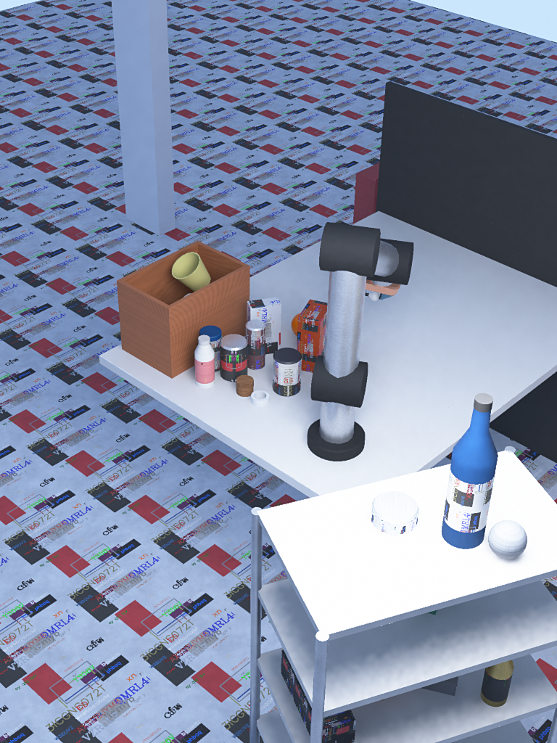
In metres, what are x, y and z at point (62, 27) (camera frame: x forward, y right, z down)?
(7.062, -1.365, -2.173)

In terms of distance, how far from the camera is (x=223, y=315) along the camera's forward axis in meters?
3.023

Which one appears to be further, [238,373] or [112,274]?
[112,274]

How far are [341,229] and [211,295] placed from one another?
2.005 feet

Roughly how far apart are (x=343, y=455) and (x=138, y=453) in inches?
46.21

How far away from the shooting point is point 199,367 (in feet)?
9.511

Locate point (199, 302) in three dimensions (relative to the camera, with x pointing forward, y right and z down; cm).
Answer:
(292.4, -20.6, -18.0)

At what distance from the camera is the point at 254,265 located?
4698 mm

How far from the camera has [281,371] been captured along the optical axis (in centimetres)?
286.3

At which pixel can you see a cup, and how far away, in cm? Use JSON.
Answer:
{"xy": [191, 271], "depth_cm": 306.7}

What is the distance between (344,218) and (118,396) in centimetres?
161.4

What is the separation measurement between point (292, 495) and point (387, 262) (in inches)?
44.01

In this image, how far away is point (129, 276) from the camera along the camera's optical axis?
296.6 cm

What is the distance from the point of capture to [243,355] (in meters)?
2.915

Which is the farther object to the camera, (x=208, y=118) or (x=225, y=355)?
(x=208, y=118)

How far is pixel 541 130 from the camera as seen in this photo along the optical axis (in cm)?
589.0

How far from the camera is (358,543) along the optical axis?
76.99 inches

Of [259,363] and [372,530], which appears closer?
[372,530]

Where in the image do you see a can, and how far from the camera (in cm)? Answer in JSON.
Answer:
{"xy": [233, 357], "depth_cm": 290.6}
